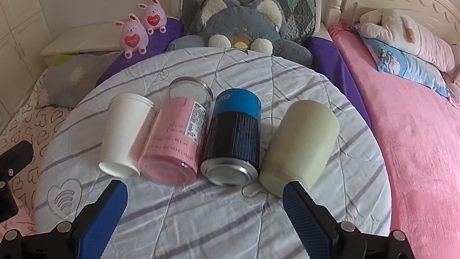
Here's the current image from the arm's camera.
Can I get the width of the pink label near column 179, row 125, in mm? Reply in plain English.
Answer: That'd be about 58 millimetres.
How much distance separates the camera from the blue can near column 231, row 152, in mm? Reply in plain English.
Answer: 210 millimetres from the camera.
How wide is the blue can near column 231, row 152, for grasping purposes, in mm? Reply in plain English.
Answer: 59 millimetres wide.
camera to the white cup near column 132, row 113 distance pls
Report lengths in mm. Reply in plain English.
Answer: Estimated at 250 millimetres.
